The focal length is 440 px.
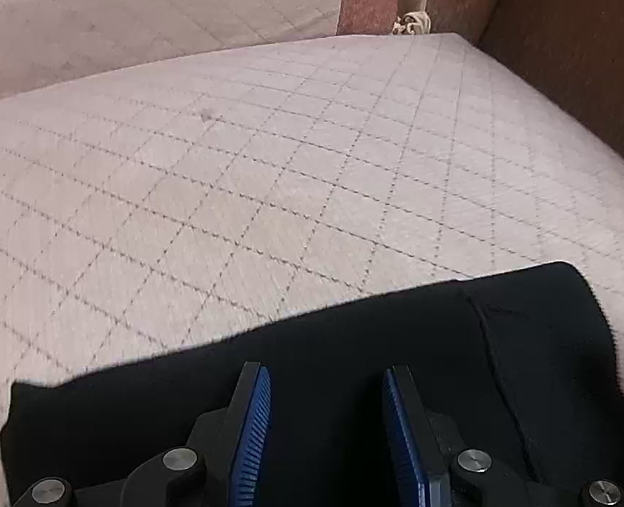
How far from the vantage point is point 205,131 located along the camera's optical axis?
0.31 metres

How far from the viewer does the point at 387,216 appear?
25.9cm

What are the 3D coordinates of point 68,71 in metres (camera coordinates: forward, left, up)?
(0.397, 0.263, 0.199)

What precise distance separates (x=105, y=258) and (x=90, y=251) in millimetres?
11

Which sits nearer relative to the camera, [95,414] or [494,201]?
[95,414]

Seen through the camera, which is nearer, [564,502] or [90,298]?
[564,502]

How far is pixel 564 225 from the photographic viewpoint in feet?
0.90

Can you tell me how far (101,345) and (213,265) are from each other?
2.77 inches

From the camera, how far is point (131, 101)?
0.34m

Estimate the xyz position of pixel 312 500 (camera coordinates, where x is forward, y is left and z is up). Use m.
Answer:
(0.117, 0.000, -0.073)

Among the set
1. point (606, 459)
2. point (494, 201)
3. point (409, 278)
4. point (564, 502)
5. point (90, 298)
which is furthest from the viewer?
point (494, 201)

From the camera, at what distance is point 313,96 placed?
0.36 meters

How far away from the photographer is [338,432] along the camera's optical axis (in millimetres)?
131

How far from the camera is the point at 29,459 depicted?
12.1cm

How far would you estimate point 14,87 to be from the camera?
378 mm

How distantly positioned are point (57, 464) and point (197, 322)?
9.5cm

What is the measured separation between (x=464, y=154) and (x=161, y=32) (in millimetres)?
339
